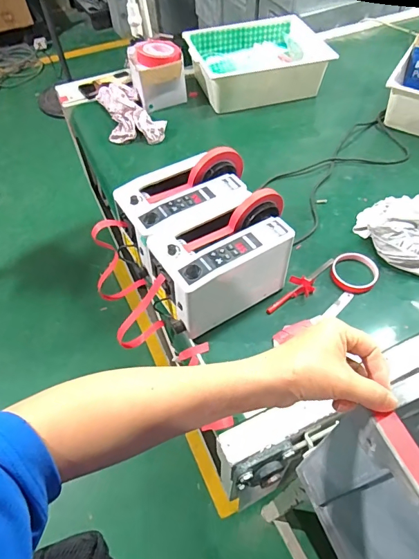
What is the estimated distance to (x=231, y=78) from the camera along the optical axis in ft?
3.419

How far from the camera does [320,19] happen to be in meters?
1.575

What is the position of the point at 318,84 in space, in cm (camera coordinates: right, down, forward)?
(30.3, -54.4, 110.1)

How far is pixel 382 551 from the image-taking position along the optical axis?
0.386 m

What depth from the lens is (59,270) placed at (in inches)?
66.99

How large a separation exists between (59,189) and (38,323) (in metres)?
0.839

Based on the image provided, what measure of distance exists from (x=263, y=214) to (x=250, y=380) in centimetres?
42.3

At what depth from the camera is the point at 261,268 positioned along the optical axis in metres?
0.659

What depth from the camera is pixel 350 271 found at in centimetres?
75.4

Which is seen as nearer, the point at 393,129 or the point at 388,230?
the point at 388,230

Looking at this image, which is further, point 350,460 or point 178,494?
point 178,494

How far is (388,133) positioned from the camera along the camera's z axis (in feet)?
3.346

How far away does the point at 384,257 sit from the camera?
2.507 feet

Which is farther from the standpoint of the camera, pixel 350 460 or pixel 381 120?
pixel 381 120

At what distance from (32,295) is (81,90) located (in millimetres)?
873

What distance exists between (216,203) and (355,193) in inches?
15.00

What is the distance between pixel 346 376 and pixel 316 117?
3.208 ft

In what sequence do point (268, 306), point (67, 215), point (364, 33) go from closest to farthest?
1. point (268, 306)
2. point (364, 33)
3. point (67, 215)

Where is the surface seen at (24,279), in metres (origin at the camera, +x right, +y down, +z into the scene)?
(-0.793, -0.001, 1.695)

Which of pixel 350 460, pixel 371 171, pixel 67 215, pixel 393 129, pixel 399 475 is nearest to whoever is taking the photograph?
pixel 399 475

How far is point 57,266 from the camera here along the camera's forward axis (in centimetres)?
170.6

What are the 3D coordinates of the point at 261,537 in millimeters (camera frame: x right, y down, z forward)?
(145, 726, 1111)

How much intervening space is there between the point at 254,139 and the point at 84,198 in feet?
4.230
